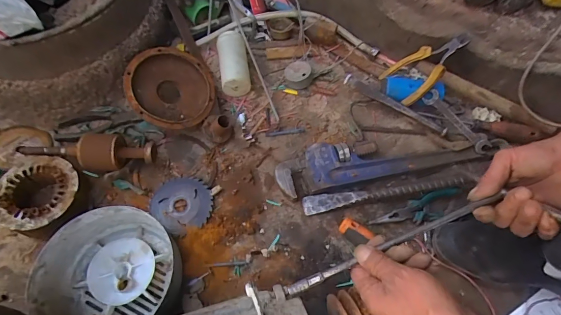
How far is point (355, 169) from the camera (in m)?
0.57
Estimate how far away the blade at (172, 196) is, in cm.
54.6
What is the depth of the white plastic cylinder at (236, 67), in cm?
66.1
